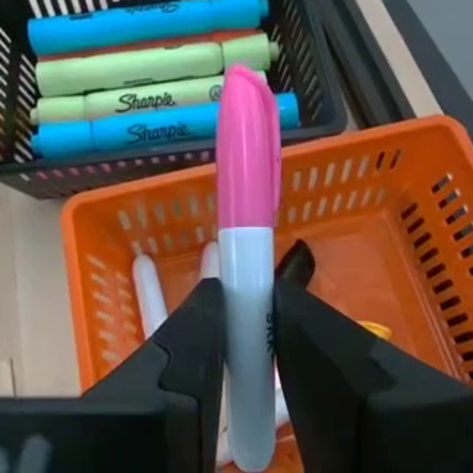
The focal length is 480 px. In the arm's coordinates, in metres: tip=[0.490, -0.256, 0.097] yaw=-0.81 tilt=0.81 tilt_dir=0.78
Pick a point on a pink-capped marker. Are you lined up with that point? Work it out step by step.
Pink-capped marker: pixel (246, 224)
Where the gripper would land if it went straight down: (246, 291)
Error right in the image ~ -0.001 m
Error up in the image ~ 0.011 m
Image right, in the arm's axes = (cos(yaw), sin(yaw)) = (cos(-0.81), sin(-0.81)) = (0.689, -0.724)
Image up, in the arm's axes = (-sin(yaw), cos(yaw)) = (0.724, 0.689)
Move = error right * image right + error up * image up = -0.001 * (0.689, -0.724) + 0.011 * (0.724, 0.689) = (0.007, 0.008) m
Goal = tip + move = (0.490, -0.256) + (0.007, 0.008) = (0.497, -0.248) m
Length of the move = sqrt(0.007**2 + 0.008**2) = 0.011 m
Lined up (within 0.02 m)? 0.011 < 0.02, so yes
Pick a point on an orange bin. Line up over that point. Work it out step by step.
Orange bin: pixel (463, 262)
Where the gripper would land if it went straight down: (246, 291)
Error right in the image ~ 0.090 m
Error up in the image ~ 0.032 m
Image right, in the arm's axes = (cos(yaw), sin(yaw)) = (cos(-0.81), sin(-0.81)) = (0.689, -0.724)
Image up, in the arm's axes = (-sin(yaw), cos(yaw)) = (0.724, 0.689)
Move = error right * image right + error up * image up = 0.090 * (0.689, -0.724) + 0.032 * (0.724, 0.689) = (0.085, -0.043) m
Goal = tip + move = (0.490, -0.256) + (0.085, -0.043) = (0.575, -0.299) m
Length of the move = sqrt(0.085**2 + (-0.043)**2) = 0.095 m
Lined up before the move (within 0.02 m)? 0.095 >= 0.02, so no
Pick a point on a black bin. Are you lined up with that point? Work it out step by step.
Black bin: pixel (9, 54)
Where the gripper would land if it went straight down: (246, 291)
Error right in the image ~ -0.107 m
Error up in the image ~ 0.139 m
Image right, in the arm's axes = (cos(yaw), sin(yaw)) = (cos(-0.81), sin(-0.81)) = (0.689, -0.724)
Image up, in the arm's axes = (-sin(yaw), cos(yaw)) = (0.724, 0.689)
Move = error right * image right + error up * image up = -0.107 * (0.689, -0.724) + 0.139 * (0.724, 0.689) = (0.027, 0.173) m
Goal = tip + move = (0.490, -0.256) + (0.027, 0.173) = (0.517, -0.083) m
Length of the move = sqrt(0.027**2 + 0.173**2) = 0.175 m
Lined up (within 0.02 m)? 0.175 >= 0.02, so no
